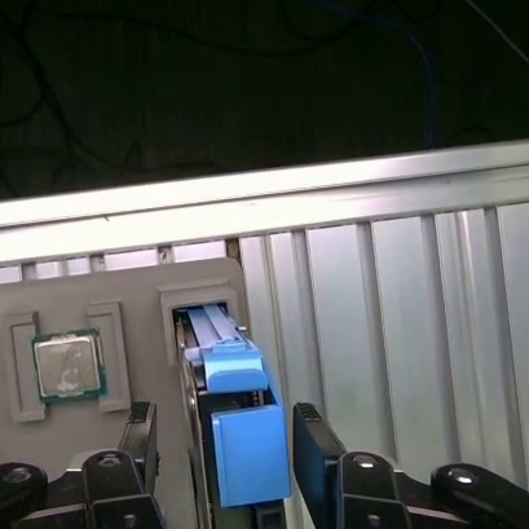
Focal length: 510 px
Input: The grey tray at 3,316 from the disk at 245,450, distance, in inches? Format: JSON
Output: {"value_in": 7.4}
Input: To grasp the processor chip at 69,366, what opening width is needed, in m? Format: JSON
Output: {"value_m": 0.036}
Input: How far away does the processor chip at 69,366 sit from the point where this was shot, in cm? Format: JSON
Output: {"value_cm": 27.8}
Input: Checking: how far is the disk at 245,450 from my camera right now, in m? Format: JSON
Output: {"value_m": 0.143}
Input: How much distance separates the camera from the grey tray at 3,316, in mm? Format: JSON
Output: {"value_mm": 286}
